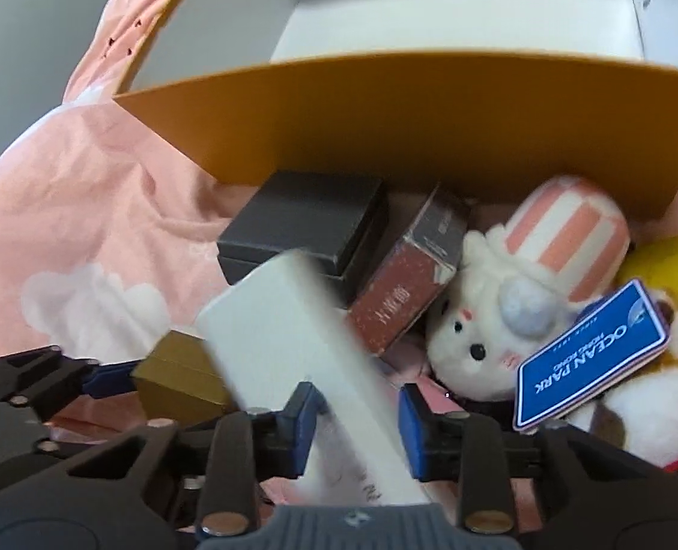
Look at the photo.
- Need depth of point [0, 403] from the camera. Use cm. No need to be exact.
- Looks like 16cm.
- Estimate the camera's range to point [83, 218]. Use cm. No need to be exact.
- It's roughly 31cm from the lens.
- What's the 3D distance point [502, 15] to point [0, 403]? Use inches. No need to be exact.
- That's roughly 15in.
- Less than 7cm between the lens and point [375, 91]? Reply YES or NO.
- NO
